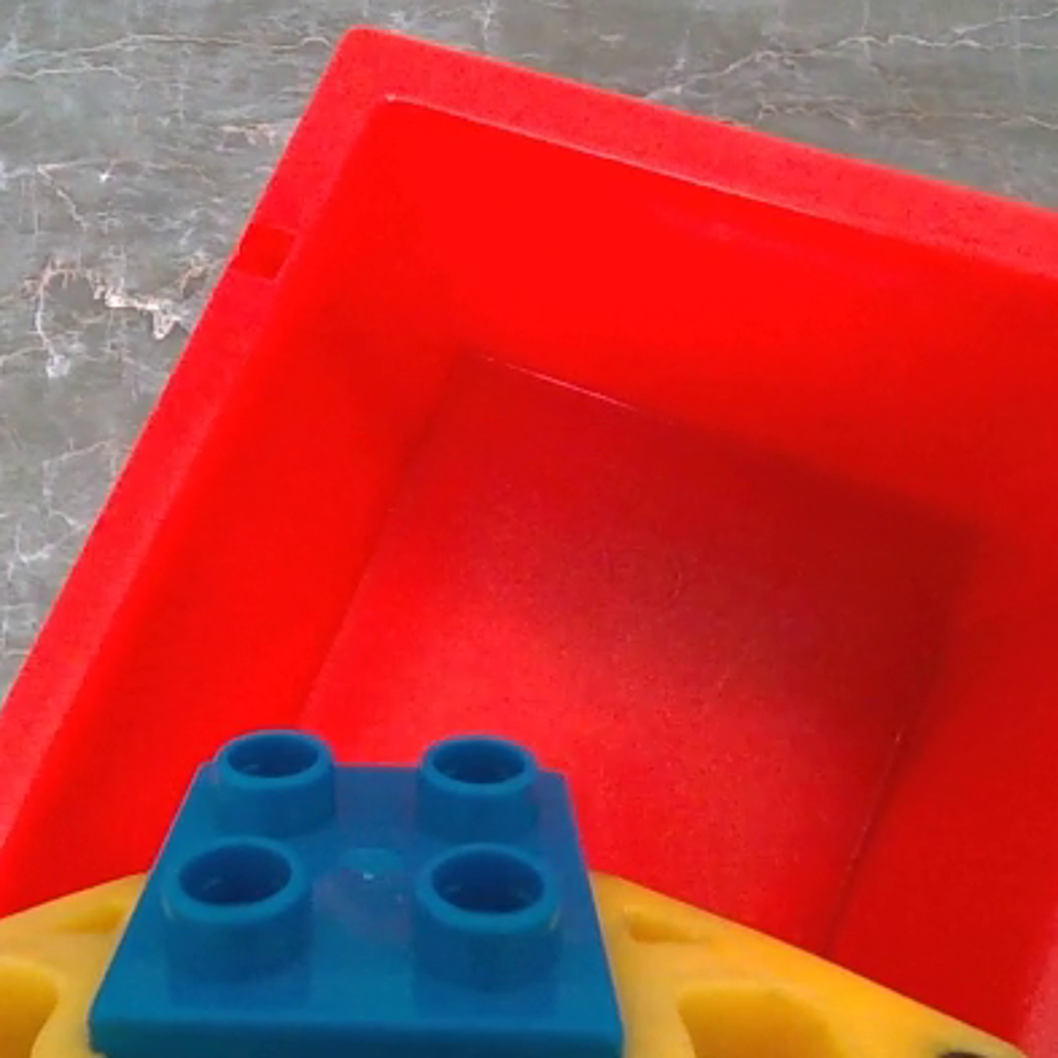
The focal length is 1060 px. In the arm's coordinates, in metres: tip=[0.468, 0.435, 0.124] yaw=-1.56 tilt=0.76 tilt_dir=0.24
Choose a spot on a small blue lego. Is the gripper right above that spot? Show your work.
Small blue lego: pixel (359, 997)
Spot straight below the gripper: (514, 889)
Offset right in the picture ≈ 0.004 m
Offset up in the picture ≈ -0.001 m
Picture right, in the arm's axes = (cos(yaw), sin(yaw)) = (cos(-1.56), sin(-1.56)) = (0.011, -1.000)
Picture up, in the arm's axes = (-sin(yaw), cos(yaw)) = (1.000, 0.011)
Move = offset right × picture right + offset up × picture up = 0.004 × (0.011, -1.000) + (-0.001) × (1.000, 0.011) = (-0.001, -0.004) m
Target = tip + move = (0.468, 0.435) + (-0.001, -0.004) = (0.467, 0.431) m
Distance to move = √((-0.001)² + (-0.004)²) = 0.004 m
Lined up (within 0.02 m)? 0.004 < 0.02, so yes
